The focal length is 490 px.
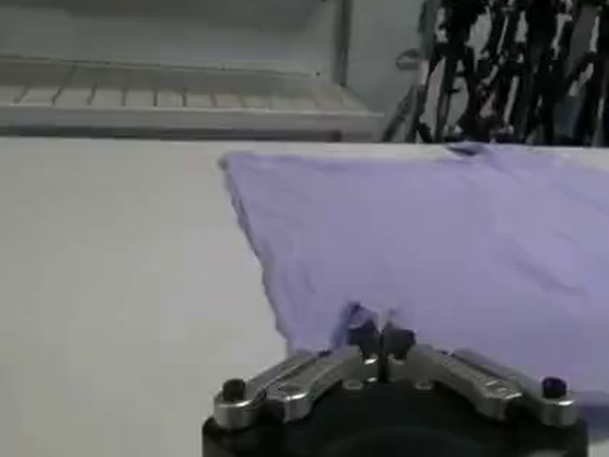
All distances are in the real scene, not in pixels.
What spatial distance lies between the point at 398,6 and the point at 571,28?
610 mm

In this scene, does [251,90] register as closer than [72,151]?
No

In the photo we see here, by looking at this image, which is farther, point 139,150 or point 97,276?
point 139,150

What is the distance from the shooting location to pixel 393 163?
1.987ft

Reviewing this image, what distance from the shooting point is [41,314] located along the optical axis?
311 millimetres

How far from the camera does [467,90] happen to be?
1.138m

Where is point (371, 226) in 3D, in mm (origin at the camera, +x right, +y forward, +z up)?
(63, 450, 2)

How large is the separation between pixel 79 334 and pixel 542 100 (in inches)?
58.54

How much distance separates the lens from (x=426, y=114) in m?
1.287

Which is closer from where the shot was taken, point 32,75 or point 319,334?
point 319,334

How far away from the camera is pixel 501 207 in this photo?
0.513m

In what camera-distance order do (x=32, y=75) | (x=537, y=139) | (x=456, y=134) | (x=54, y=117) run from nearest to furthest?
(x=54, y=117), (x=32, y=75), (x=456, y=134), (x=537, y=139)

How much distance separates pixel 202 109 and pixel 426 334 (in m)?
0.775

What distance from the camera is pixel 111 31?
1.187 meters

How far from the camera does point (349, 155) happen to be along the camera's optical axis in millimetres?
629

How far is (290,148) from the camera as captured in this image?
634 millimetres

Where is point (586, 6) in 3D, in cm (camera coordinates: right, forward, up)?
(87.3, 140.0, 68.8)

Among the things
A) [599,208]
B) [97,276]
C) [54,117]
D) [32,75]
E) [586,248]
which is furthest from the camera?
[32,75]

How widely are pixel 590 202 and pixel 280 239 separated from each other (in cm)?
38.9

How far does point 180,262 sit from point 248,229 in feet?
0.240

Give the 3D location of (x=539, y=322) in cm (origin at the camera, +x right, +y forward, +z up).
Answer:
(16.8, 33.2, -6.8)

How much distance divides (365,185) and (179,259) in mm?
238

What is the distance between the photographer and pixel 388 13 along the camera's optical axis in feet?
4.351
